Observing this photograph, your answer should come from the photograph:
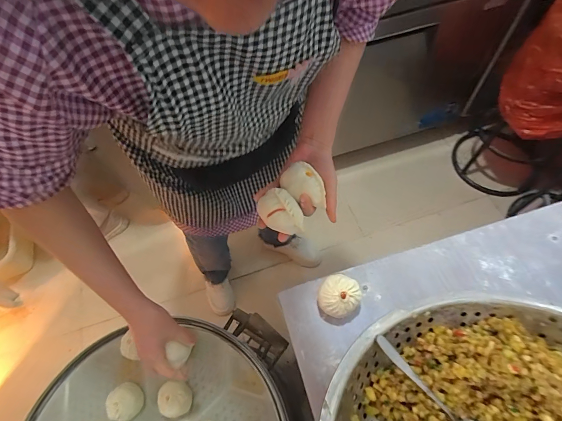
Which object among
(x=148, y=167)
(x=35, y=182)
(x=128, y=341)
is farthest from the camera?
(x=128, y=341)

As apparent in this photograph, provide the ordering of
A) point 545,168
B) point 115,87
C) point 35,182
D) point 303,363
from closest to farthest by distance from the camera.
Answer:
point 115,87 < point 35,182 < point 303,363 < point 545,168

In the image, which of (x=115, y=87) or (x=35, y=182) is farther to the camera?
(x=35, y=182)

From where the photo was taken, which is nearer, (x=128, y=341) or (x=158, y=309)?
(x=158, y=309)

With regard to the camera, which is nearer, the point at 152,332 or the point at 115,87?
the point at 115,87

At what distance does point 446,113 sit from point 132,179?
1.472m

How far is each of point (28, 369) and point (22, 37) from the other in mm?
1378

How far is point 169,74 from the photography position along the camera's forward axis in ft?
0.880

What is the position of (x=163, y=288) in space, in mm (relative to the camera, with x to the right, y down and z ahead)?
(-505, 337, 1399)

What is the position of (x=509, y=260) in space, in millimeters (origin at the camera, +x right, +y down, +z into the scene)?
(386, 85, 552)

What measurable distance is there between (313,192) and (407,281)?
0.228 m

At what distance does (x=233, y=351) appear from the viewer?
2.364ft

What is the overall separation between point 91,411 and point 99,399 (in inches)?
0.95

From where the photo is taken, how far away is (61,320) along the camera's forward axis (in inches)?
48.95

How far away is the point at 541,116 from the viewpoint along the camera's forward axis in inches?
44.38

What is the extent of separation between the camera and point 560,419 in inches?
13.80

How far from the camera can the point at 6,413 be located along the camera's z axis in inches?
43.11

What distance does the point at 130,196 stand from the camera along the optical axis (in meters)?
1.519

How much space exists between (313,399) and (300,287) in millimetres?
164

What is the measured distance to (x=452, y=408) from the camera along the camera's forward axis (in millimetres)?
378

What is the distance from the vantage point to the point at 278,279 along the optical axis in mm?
1651

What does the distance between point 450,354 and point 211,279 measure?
0.971 meters

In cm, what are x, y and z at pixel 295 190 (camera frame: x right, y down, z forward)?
(2.2, -3.0, 49.0)
